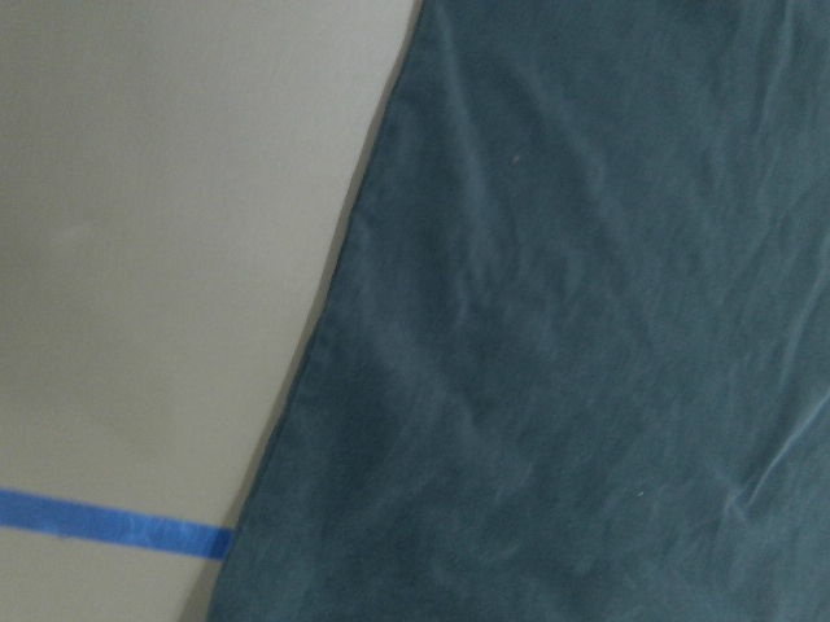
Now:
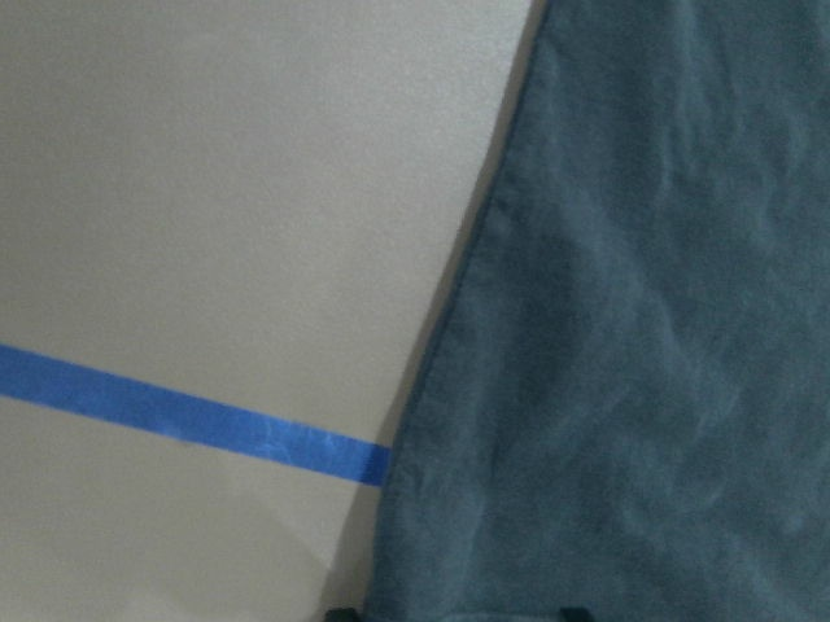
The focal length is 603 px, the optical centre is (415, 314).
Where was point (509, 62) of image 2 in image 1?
[330, 229]
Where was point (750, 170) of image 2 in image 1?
[534, 296]
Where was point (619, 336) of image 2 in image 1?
[425, 432]
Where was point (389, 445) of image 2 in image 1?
[232, 528]
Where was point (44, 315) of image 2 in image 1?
out of view
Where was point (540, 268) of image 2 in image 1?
[357, 386]
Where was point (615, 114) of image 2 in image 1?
[418, 264]
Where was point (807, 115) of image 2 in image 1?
[582, 251]
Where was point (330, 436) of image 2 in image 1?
[184, 524]
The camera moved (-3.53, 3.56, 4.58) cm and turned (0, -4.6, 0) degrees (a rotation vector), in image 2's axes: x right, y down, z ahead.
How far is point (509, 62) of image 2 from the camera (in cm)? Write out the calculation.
Same point in image 1: (330, 229)
Lens distortion: small
With the camera's turn undone = (330, 229) rotated by (0, 4.6, 0) degrees = (379, 230)
Shift in y = 230 - 62 = 168 px
Pixels from centre = 230 - 314 = -84 px
Depth = (focal length * move down - pixels from centre * move ahead) / shift = (603 * 3.56 - (-84) * 4.58) / 168 = (2146.68 - (-384.72)) / 168 = 2531.4 / 168 = 15.1 cm
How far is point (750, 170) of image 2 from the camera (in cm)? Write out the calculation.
Same point in image 1: (534, 296)
Lens distortion: small
With the camera's turn undone = (534, 296) rotated by (0, 4.6, 0) degrees = (585, 296)
Shift in x = 585 - 750 = -165 px
Pixels from centre = 585 - 415 = 170 px
Depth = (focal length * move right - pixels from centre * move ahead) / shift = (603 * (-3.53) - 170 * 4.58) / (-165) = (-2128.59 - 778.6) / (-165) = -2907.19 / (-165) = 17.6 cm
